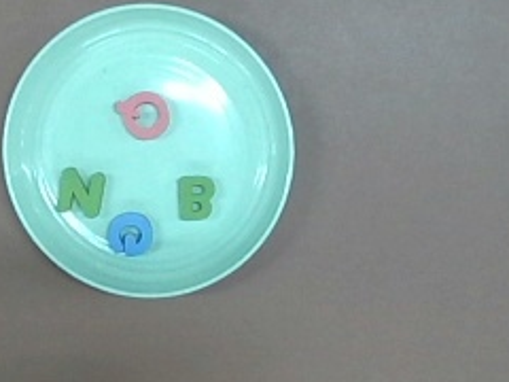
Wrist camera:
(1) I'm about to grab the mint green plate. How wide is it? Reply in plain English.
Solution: From the image, the width of the mint green plate is estimated at 19.8 cm.
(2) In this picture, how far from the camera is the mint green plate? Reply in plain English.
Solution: The mint green plate has a depth from the camera of 57.6 cm.
